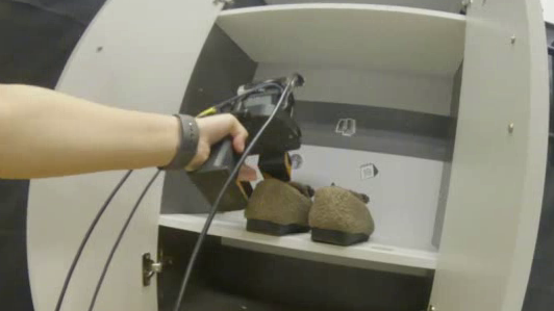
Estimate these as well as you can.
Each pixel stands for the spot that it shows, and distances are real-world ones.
(1) how far apart the point at x=287, y=199 and the point at x=112, y=178
Tell me briefly.
Solution: Close to 10.5 inches.
(2) Please give distance of the point at x=346, y=63 from the point at x=288, y=44. Tell me briefly.
Solution: That's roughly 5.9 inches.
(3) Check whether the distance from the camera to the point at x=288, y=44 exceeds 10 inches.
Solution: Yes.
(4) Estimate the true distance between the point at x=494, y=77 and the point at x=459, y=50. Tell me briefly.
Solution: Around 13.7 inches, point to point.
(5) Find the distance between the point at x=112, y=178 and the camera. Tell me briefly.
Solution: That's 17.8 inches.
(6) Depth estimate for the point at x=494, y=77, please. Tell me briefly.
Solution: 10.8 inches or so.
(7) Estimate depth: the point at x=514, y=96. Tell me briefly.
Solution: I'd say 8.3 inches.
